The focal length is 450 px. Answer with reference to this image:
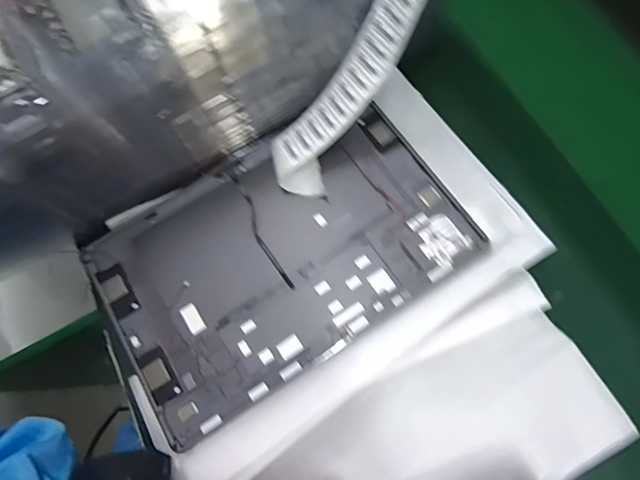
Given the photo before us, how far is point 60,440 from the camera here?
0.32 m

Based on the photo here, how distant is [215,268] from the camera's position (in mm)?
332

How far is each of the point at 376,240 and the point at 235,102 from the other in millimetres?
139

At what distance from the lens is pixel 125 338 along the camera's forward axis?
0.32 meters

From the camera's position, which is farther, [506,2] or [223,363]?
[506,2]

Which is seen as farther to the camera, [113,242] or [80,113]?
[113,242]

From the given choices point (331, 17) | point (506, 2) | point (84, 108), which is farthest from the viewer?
point (506, 2)

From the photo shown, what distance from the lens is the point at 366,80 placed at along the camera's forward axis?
0.31 meters

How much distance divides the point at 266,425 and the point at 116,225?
0.19 meters

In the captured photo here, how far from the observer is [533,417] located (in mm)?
303

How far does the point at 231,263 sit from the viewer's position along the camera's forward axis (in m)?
0.33

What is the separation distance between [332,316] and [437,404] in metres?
0.09

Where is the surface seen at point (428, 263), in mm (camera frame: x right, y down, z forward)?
(77, 16, 319)

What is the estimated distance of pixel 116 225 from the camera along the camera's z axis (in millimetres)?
344

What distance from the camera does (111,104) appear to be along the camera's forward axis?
0.837ft

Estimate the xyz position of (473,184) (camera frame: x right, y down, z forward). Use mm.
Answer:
(117, -42, 340)

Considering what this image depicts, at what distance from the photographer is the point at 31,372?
0.53 m

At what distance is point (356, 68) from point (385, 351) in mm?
197

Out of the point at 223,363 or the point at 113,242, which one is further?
the point at 113,242

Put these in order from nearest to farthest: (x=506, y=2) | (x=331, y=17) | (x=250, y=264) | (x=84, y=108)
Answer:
1. (x=84, y=108)
2. (x=331, y=17)
3. (x=250, y=264)
4. (x=506, y=2)

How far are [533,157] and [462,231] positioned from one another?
0.454ft

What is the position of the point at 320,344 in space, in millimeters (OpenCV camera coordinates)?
(1, 72, 307)

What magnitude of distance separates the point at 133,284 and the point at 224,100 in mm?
147
